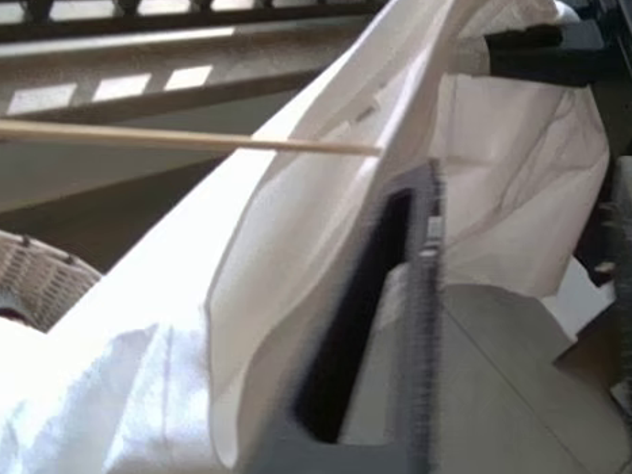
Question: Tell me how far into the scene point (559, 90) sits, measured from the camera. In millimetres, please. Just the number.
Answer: 380

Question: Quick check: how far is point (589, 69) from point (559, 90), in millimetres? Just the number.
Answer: 18

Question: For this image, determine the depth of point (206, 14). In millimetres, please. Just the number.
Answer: 1252

